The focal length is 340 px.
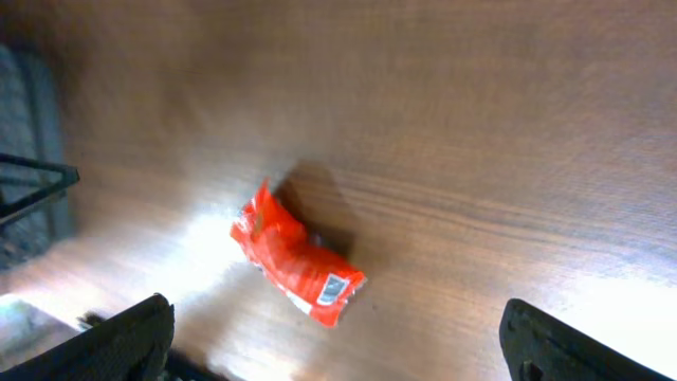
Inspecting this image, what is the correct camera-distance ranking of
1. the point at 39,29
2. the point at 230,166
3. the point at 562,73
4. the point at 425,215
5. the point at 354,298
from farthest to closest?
the point at 39,29 → the point at 230,166 → the point at 354,298 → the point at 425,215 → the point at 562,73

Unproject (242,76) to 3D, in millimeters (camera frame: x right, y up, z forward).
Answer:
(-103, 125, 381)

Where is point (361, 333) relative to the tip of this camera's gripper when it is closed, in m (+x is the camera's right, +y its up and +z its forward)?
(0.029, -0.128, 0.291)

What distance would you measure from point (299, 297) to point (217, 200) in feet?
0.58

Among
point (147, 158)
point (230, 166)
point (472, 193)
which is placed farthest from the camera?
point (147, 158)

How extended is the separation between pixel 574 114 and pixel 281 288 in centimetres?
30.3

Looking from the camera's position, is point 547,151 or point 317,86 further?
point 317,86

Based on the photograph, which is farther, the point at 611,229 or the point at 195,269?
the point at 195,269

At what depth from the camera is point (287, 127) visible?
0.37 meters

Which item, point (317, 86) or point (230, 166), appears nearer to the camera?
point (317, 86)

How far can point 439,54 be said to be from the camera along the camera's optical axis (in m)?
0.29

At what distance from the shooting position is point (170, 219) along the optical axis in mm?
491

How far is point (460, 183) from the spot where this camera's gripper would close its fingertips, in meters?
0.24

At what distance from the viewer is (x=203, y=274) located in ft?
1.59

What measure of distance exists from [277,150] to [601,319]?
33.3 centimetres

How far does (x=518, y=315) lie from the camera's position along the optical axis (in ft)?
0.28

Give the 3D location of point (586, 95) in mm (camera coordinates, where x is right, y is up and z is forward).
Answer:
(183, 68, 248)

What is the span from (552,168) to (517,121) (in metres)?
0.05

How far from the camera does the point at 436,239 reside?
322 millimetres

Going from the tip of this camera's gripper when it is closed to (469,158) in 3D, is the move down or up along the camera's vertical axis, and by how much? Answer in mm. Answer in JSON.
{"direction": "up", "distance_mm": 61}

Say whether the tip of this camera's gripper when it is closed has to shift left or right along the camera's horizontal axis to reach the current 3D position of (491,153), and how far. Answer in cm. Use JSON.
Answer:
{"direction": "right", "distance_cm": 13.0}

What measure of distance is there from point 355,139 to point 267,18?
0.16 metres

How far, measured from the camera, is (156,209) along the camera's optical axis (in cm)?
50.2

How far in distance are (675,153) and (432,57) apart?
18.3 centimetres

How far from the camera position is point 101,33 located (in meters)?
0.47

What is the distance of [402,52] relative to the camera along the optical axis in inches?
11.82

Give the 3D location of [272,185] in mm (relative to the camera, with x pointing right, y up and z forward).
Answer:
(-72, 4, 396)
